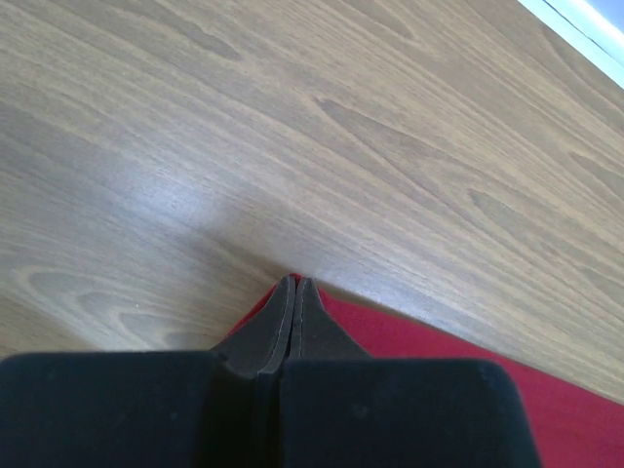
I'm trying to tell which is farther from the camera, point x=327, y=251 or point x=352, y=350. -> Point x=327, y=251
What distance is point x=491, y=16 from the camera at, in millimeters? -> 265 millimeters
how far is it point x=327, y=251 to point x=103, y=305
I need it in millimeters. -> 132 millimeters
Is point x=369, y=213 out past 600 millimeters from the camera? Write 1 for yes and 0 for no. -> 0
Please report the distance between the lens and point x=88, y=162. I need it in millimeters. -> 208 millimeters
